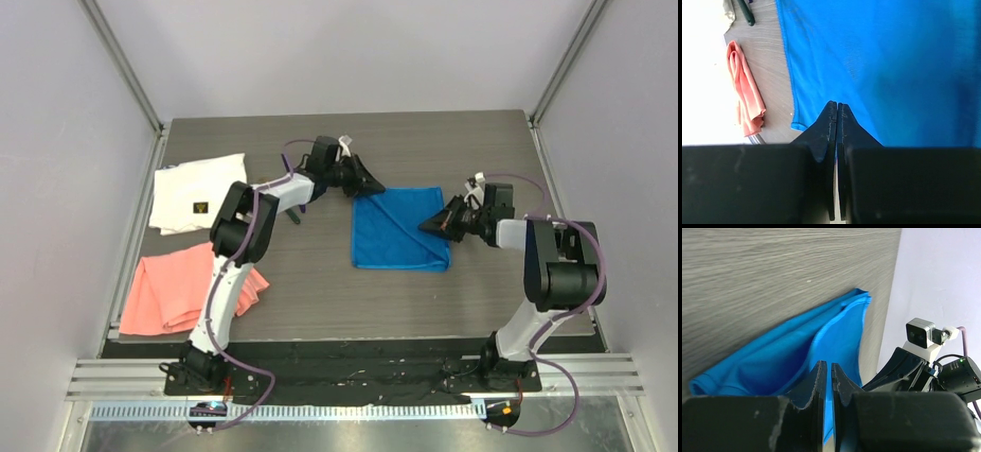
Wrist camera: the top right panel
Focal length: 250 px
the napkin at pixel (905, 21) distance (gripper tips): 6.3 cm
